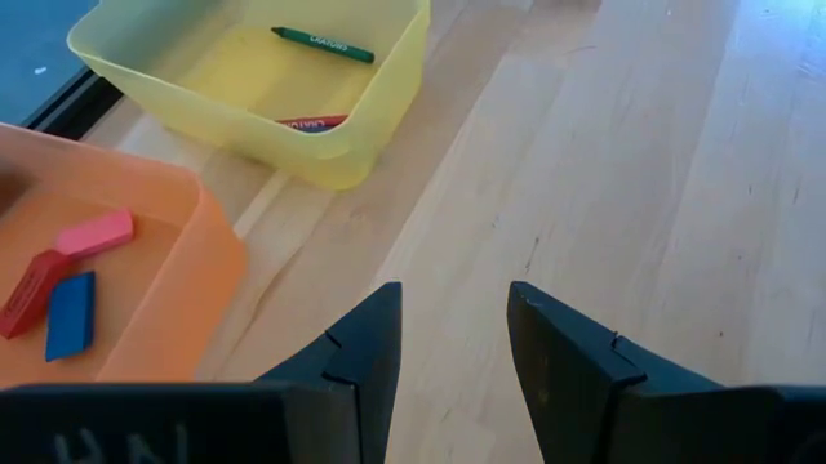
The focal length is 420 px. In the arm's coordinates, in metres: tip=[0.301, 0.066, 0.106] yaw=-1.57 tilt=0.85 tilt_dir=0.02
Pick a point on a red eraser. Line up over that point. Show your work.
Red eraser: pixel (27, 304)
Spot straight below the gripper: (443, 385)
Offset right in the picture ≈ -0.233 m
Offset up in the picture ≈ 0.042 m
Picture right, in the arm's axes = (cos(yaw), sin(yaw)) = (cos(-1.57), sin(-1.57)) = (0.001, -1.000)
Picture up, in the arm's axes = (-sin(yaw), cos(yaw)) = (1.000, 0.001)
Move = offset right × picture right + offset up × picture up = -0.233 × (0.001, -1.000) + 0.042 × (1.000, 0.001) = (0.042, 0.233) m
New position = tip + move = (0.301, 0.066) + (0.042, 0.233) = (0.343, 0.299) m
Length of the move = √(0.042² + 0.233²) = 0.237 m
Already lined up (within 0.02 m)? 0.237 ≥ 0.02, so no
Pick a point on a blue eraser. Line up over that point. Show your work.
Blue eraser: pixel (70, 335)
Spot straight below the gripper: (443, 385)
Offset right in the picture ≈ -0.205 m
Offset up in the picture ≈ 0.026 m
Picture right, in the arm's axes = (cos(yaw), sin(yaw)) = (cos(-1.57), sin(-1.57)) = (0.001, -1.000)
Picture up, in the arm's axes = (-sin(yaw), cos(yaw)) = (1.000, 0.001)
Move = offset right × picture right + offset up × picture up = -0.205 × (0.001, -1.000) + 0.026 × (1.000, 0.001) = (0.026, 0.205) m
New position = tip + move = (0.301, 0.066) + (0.026, 0.205) = (0.327, 0.271) m
Length of the move = √(0.026² + 0.205²) = 0.207 m
Already lined up (within 0.02 m)? 0.207 ≥ 0.02, so no
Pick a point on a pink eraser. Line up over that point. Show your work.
Pink eraser: pixel (87, 239)
Spot straight below the gripper: (443, 385)
Offset right in the picture ≈ -0.216 m
Offset up in the picture ≈ 0.084 m
Picture right, in the arm's axes = (cos(yaw), sin(yaw)) = (cos(-1.57), sin(-1.57)) = (0.001, -1.000)
Picture up, in the arm's axes = (-sin(yaw), cos(yaw)) = (1.000, 0.001)
Move = offset right × picture right + offset up × picture up = -0.216 × (0.001, -1.000) + 0.084 × (1.000, 0.001) = (0.084, 0.216) m
New position = tip + move = (0.301, 0.066) + (0.084, 0.216) = (0.385, 0.282) m
Length of the move = √(0.084² + 0.216²) = 0.232 m
Already lined up (within 0.02 m)? 0.232 ≥ 0.02, so no
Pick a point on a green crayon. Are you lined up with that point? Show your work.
Green crayon: pixel (291, 34)
Spot straight below the gripper: (443, 385)
Offset right in the picture ≈ -0.111 m
Offset up in the picture ≈ 0.254 m
Picture right, in the arm's axes = (cos(yaw), sin(yaw)) = (cos(-1.57), sin(-1.57)) = (0.001, -1.000)
Picture up, in the arm's axes = (-sin(yaw), cos(yaw)) = (1.000, 0.001)
Move = offset right × picture right + offset up × picture up = -0.111 × (0.001, -1.000) + 0.254 × (1.000, 0.001) = (0.254, 0.111) m
New position = tip + move = (0.301, 0.066) + (0.254, 0.111) = (0.555, 0.177) m
Length of the move = √(0.254² + 0.111²) = 0.277 m
Lined up (within 0.02 m)? 0.277 ≥ 0.02, so no
